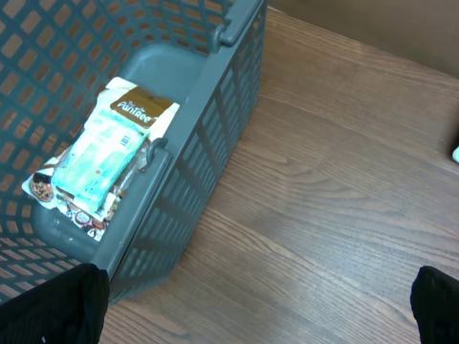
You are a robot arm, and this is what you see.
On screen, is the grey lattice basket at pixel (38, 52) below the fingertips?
no

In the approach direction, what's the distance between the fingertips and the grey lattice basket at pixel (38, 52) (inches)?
13.0 inches

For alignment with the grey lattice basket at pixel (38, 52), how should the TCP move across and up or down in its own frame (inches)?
10.3 inches left; 1.6 inches up

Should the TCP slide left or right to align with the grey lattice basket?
left

